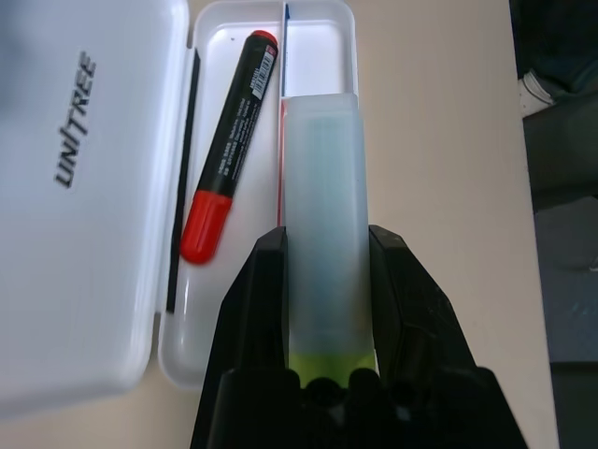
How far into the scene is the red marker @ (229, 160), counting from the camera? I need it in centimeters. 17 cm
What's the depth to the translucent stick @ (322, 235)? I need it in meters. 0.12 m
